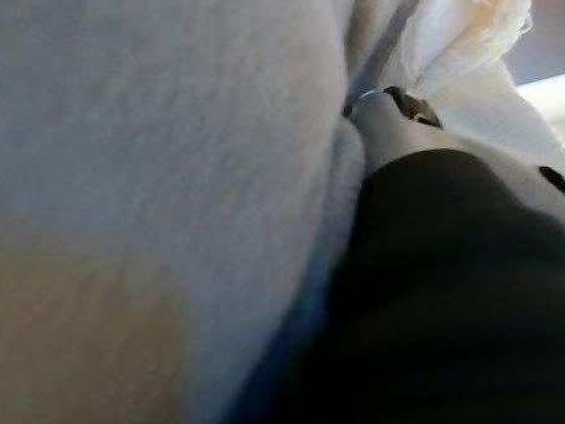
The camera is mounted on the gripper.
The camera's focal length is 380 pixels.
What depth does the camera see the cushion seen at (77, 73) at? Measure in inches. 1.9 in
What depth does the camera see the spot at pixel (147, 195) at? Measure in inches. 2.1 in
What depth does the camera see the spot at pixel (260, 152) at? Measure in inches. 2.5 in
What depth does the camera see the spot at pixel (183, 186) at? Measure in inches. 2.2 in
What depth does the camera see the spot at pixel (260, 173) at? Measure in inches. 2.5 in
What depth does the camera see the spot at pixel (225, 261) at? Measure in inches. 2.4 in
